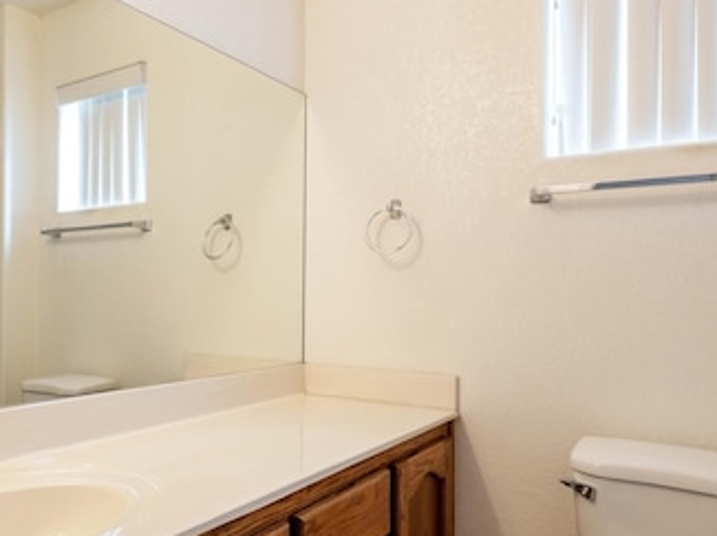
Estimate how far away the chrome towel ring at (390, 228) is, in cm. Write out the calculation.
Edges: (373, 211), (410, 261)
True size ≈ 19.5 cm
Apparent size = √((410 − 373)² + (261 − 211)²) = 62 px
Focal length ≈ 590 px
Distance from the camera = focal length × true size ÷ apparent size = 590 × 19.5 ÷ 62 = 185.6 cm
